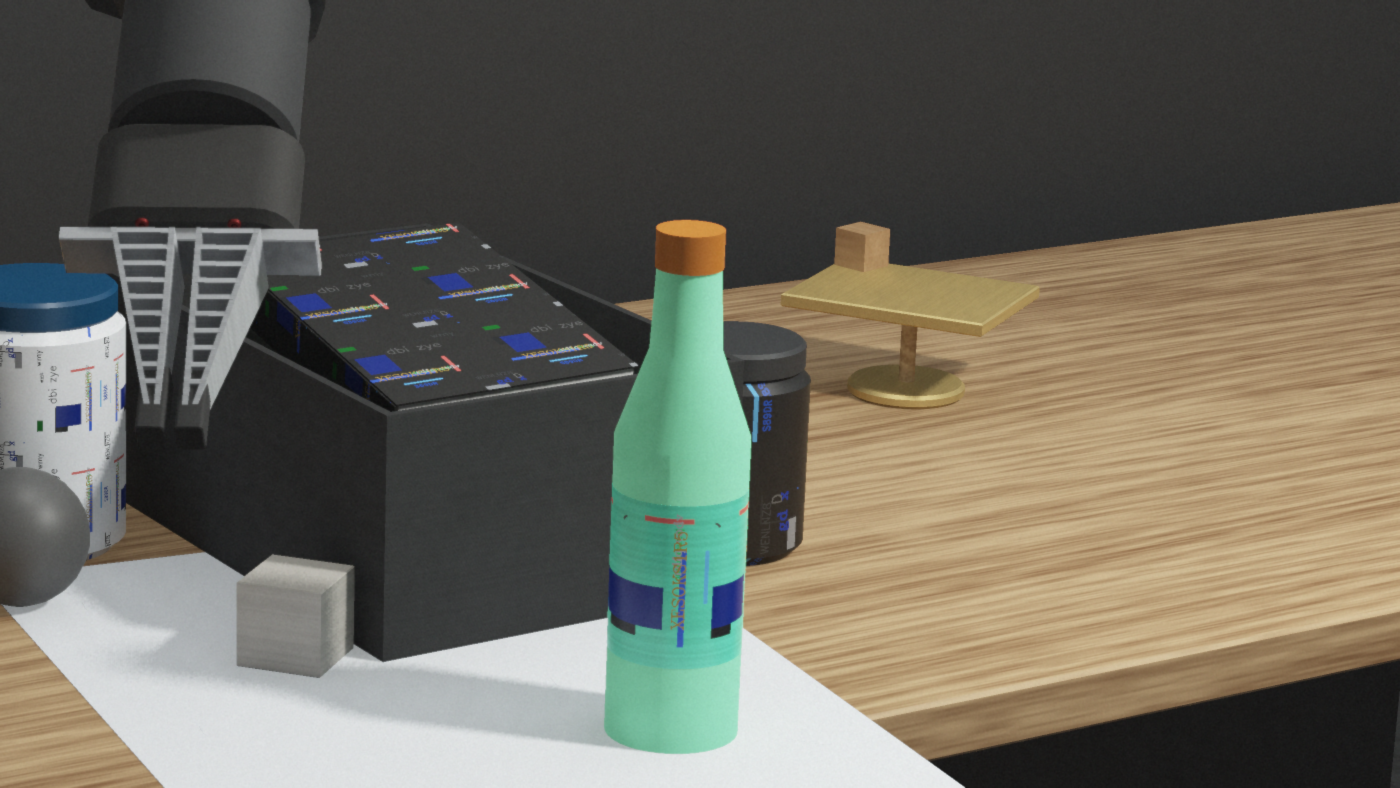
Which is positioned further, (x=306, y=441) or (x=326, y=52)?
(x=326, y=52)

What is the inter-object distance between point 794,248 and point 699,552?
91.1 cm

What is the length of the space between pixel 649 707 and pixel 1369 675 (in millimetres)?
1398

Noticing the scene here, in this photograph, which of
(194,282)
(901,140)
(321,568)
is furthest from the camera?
(901,140)

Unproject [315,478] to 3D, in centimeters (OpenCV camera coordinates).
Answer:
(-18.2, 4.0, 179.1)

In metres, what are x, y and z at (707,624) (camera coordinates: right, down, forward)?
(0.003, 0.101, 1.652)

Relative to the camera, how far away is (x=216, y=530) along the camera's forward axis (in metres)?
1.885

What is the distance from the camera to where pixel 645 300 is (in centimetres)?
239.4

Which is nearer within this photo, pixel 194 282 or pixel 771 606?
pixel 194 282

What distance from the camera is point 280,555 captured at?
6.007 ft

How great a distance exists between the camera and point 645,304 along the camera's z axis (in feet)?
7.823

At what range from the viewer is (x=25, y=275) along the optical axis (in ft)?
6.162

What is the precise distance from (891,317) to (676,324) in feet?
1.784

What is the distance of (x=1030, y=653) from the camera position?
1807 millimetres

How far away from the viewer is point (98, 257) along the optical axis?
4.594 feet

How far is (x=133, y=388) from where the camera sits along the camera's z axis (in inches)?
76.44

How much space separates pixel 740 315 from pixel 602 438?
578 millimetres
